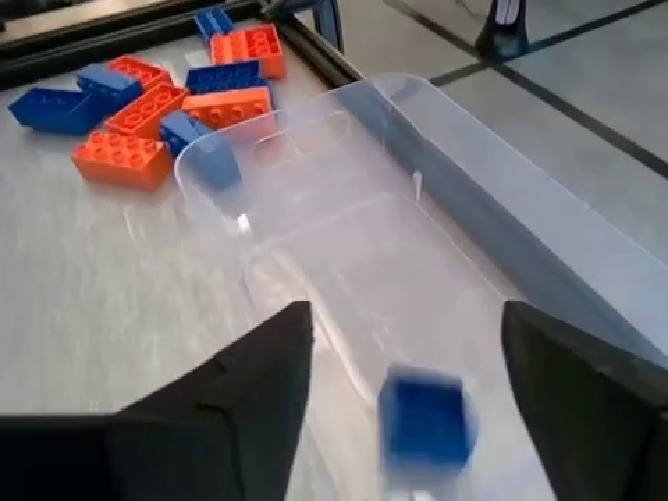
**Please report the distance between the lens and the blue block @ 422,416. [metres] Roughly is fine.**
It's 0.18 m away.

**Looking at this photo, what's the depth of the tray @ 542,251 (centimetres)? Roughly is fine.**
23 cm or so.

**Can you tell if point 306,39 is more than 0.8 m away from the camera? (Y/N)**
N.

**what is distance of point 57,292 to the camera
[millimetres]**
It's roughly 284 mm from the lens.

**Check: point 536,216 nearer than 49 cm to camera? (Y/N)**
Y.

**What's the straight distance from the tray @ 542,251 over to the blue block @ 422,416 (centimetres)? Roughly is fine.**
They're about 11 cm apart.

